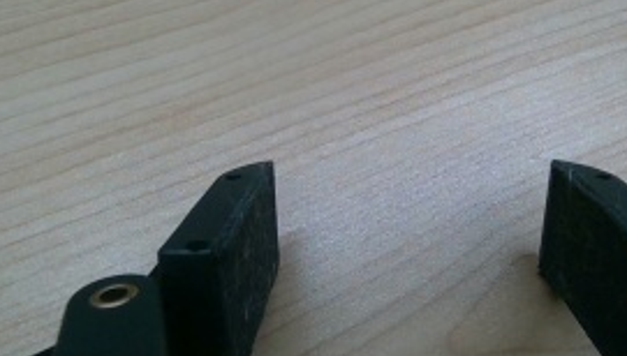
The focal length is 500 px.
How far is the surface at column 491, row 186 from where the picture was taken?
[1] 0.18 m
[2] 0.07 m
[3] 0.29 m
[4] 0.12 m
4
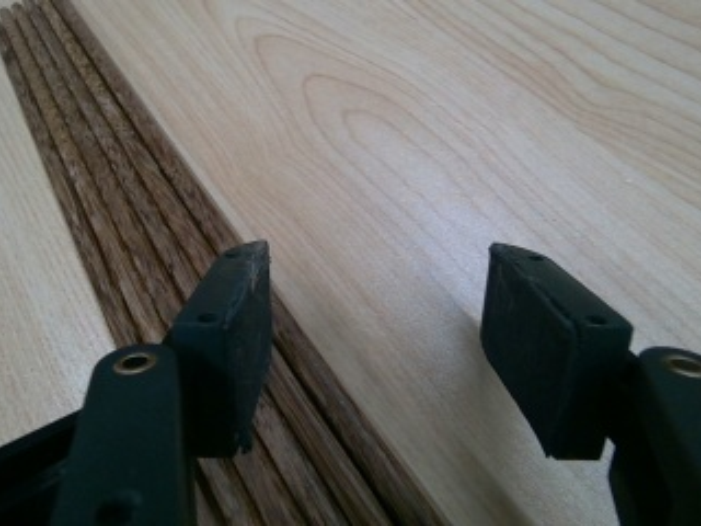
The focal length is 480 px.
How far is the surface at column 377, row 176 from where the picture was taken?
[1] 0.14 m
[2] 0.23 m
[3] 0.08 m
1
